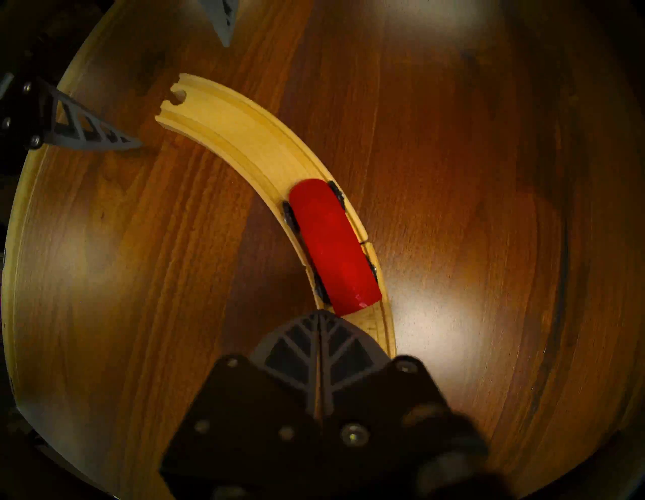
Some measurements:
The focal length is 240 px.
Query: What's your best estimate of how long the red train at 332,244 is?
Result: around 7.1 cm
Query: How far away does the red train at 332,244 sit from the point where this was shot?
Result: around 11.6 cm
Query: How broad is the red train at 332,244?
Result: around 2.5 cm
